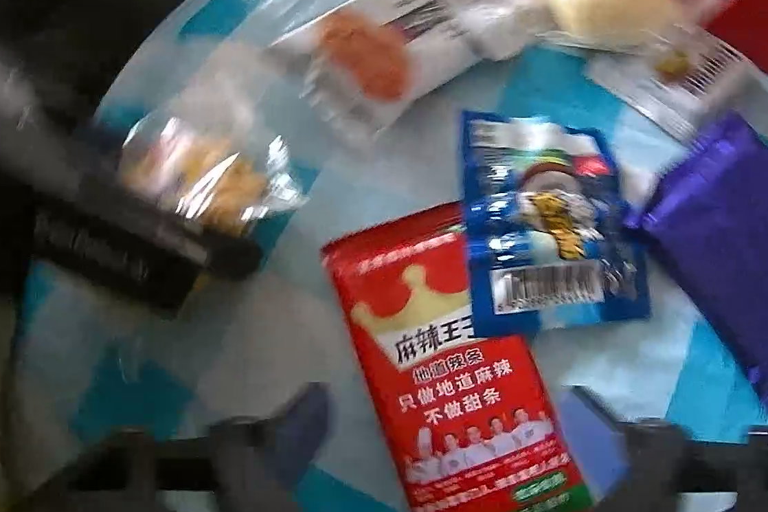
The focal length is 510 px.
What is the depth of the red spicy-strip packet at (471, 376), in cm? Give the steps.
Real size ≈ 5.9 cm
Edge pixels: (375, 410), (532, 355)
Size in pixels = √((532 − 375)² + (410 − 355)²) = 166 px
Depth = focal length × real size ÷ size in pixels = 510 × 5.9 ÷ 166 = 18.1 cm
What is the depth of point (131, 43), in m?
0.406
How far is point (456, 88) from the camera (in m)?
0.239
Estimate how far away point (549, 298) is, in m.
0.184
